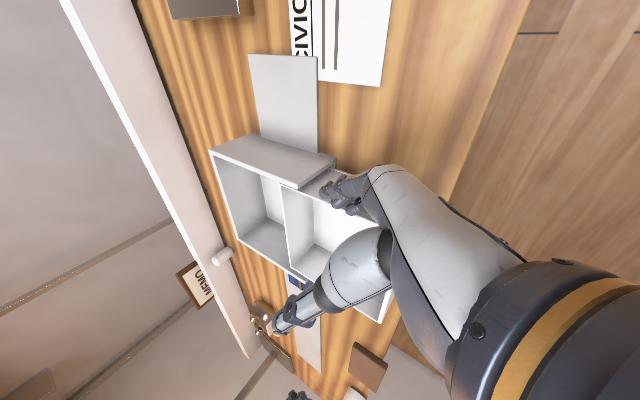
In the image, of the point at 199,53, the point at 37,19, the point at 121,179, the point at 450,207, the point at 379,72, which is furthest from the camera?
the point at 121,179

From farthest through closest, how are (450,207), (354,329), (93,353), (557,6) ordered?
1. (93,353)
2. (557,6)
3. (354,329)
4. (450,207)

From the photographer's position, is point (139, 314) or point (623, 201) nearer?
point (623, 201)

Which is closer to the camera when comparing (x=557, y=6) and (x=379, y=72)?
(x=379, y=72)

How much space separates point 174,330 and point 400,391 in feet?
6.375

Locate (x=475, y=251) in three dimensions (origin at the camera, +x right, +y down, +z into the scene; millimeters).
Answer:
(48, 16, 69)

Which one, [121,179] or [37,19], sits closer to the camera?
[37,19]

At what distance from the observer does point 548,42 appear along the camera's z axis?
0.633 m

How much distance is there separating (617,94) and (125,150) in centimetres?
219.6

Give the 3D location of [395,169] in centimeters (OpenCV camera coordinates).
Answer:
(4.3, -1.7, 12.7)

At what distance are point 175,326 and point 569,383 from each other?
8.720ft

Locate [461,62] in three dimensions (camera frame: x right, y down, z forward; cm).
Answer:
(12.1, -11.8, 19.3)

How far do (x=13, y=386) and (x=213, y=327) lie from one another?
112.0 centimetres

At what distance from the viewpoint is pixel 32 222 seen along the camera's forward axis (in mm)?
1202

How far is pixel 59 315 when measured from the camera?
1.432m

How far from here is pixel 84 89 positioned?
119.3 cm

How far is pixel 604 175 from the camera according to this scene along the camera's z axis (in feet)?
2.285

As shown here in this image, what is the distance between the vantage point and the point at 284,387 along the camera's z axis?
66.03 inches

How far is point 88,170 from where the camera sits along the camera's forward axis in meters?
1.313

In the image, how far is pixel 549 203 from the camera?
0.811m

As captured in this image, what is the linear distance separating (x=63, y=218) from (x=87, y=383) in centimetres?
138.2

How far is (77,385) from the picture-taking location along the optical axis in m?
1.660

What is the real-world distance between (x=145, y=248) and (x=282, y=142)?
76.00 inches
